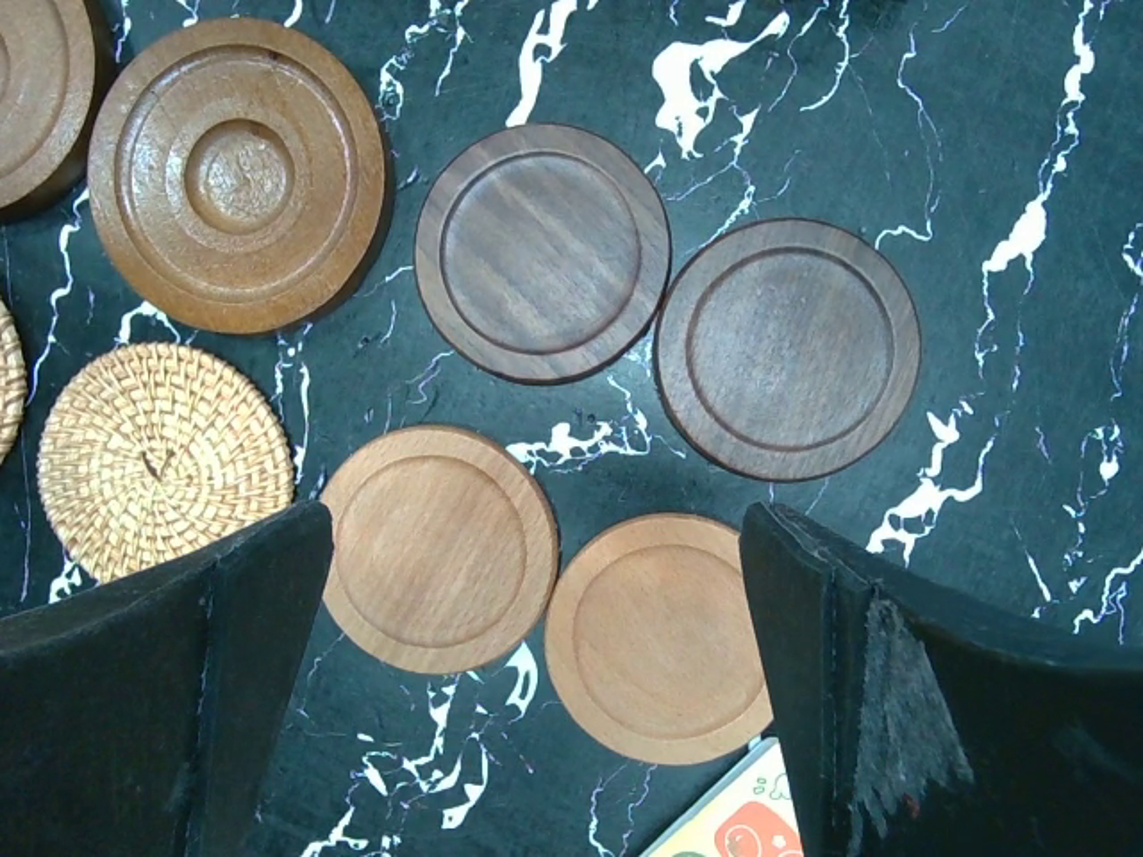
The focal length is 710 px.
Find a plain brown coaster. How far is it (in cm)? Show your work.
Pixel: (649, 638)
Endpoints: (626, 521), (674, 763)
Span in pixels = √((674 - 626)² + (763 - 521)²) = 247 px
Physical span ≈ 8.9 cm
Distance = focal length × physical span / span in pixels = 710 × 8.9 / 247 = 25.6 cm
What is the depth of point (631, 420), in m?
0.25
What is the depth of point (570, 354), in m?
0.24
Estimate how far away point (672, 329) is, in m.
0.24
